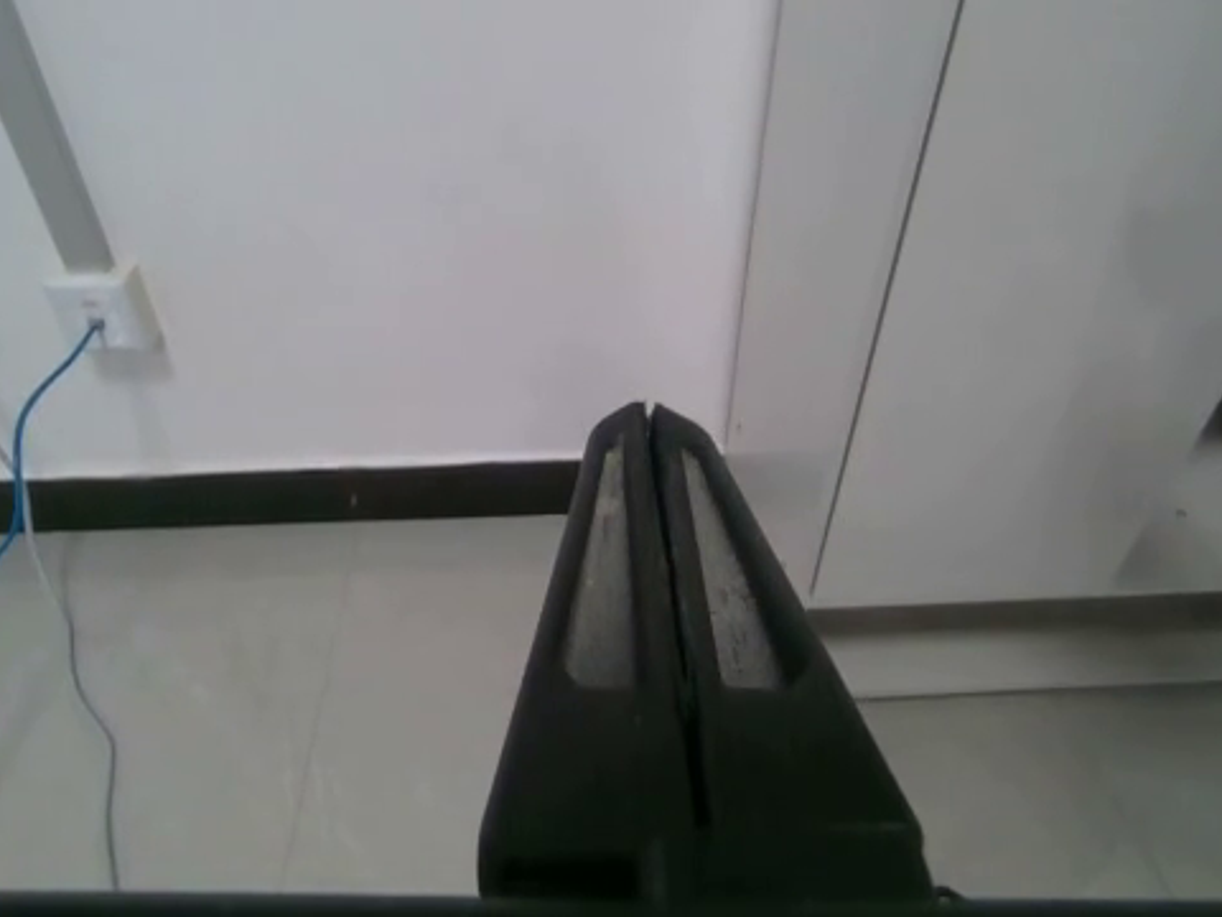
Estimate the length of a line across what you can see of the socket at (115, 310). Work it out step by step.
True size ~ 6.3 cm
Edges: (65, 327), (150, 299)
Size in pixels = sqrt((150 - 65)**2 + (327 - 299)**2) = 89 px
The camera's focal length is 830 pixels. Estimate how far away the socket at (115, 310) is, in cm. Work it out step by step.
Depth = focal length * true size / size in pixels = 830 * 6.3 / 89 = 58.8 cm
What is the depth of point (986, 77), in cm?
33.2
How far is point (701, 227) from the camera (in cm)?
59.8
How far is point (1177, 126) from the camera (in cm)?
35.2
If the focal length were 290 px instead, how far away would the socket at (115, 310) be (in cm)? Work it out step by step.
Depth = focal length * true size / size in pixels = 290 * 6.3 / 89 = 20.5 cm
